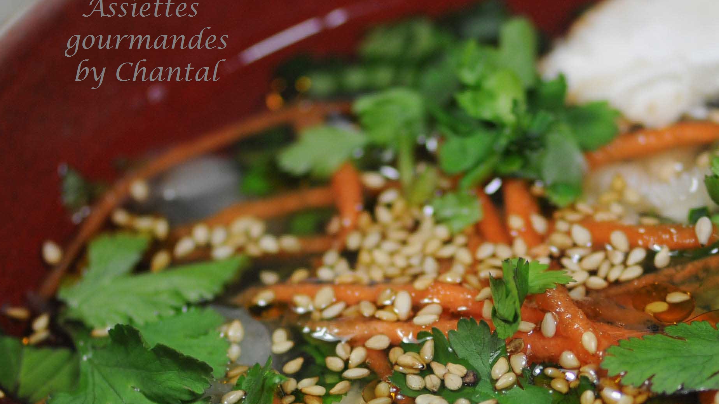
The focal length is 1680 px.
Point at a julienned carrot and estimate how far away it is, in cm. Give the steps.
Position in the image: (165, 165)
Edge pixels: (37, 287), (345, 102)
Size in the image = √((345 − 37)² + (287 − 102)²) = 359 px
Real size ≈ 5.6 cm
Distance = focal length × real size ÷ size in the image = 1680 × 5.6 ÷ 359 = 26.2 cm
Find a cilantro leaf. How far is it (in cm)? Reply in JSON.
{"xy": [697, 357], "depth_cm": 20.7}
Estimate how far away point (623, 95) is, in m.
0.251
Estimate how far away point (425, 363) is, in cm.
21.8
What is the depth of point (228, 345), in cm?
22.5
